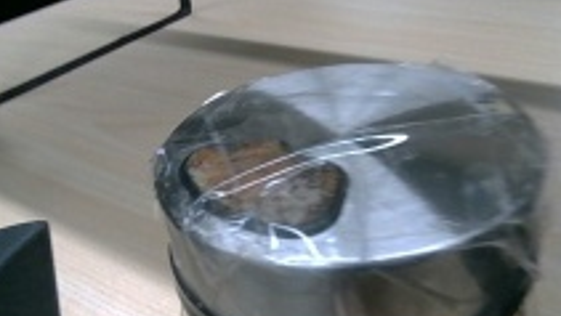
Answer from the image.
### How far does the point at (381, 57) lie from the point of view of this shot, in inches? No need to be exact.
15 inches

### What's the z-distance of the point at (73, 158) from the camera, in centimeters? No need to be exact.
30 centimeters

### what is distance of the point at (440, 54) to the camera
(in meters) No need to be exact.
0.37 meters

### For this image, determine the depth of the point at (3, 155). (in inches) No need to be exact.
12 inches

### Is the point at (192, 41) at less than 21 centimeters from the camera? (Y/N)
N

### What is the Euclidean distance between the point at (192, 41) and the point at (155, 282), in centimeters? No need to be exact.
26 centimeters

